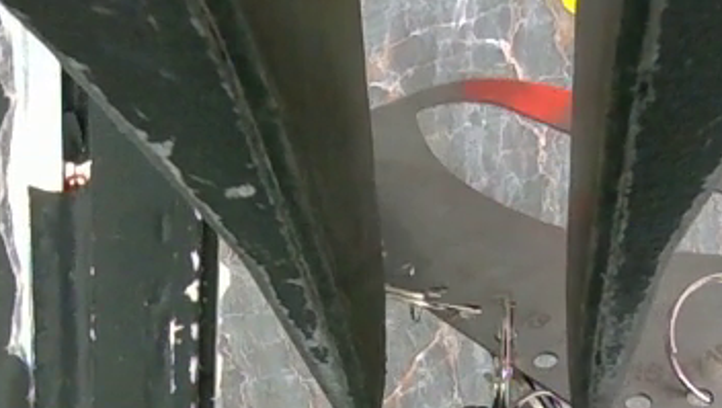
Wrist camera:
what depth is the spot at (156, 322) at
About 0.362 metres.

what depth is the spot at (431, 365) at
About 0.394 metres.

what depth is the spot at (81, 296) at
About 0.353 metres.

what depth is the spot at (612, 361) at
About 0.103 metres.

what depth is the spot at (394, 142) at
About 0.370 metres.

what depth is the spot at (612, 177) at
About 0.078 metres.

